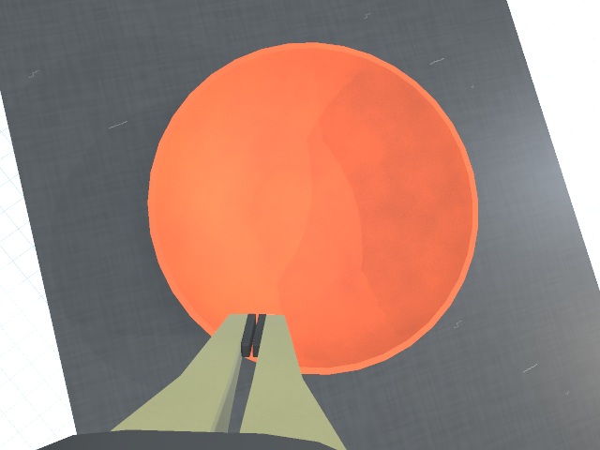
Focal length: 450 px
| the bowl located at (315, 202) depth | 259 mm |
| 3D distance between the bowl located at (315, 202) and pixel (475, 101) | 126 mm |
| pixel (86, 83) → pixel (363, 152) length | 161 mm |
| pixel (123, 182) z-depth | 249 mm |
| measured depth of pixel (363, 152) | 264 mm |
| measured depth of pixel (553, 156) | 291 mm |
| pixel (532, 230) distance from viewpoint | 283 mm |
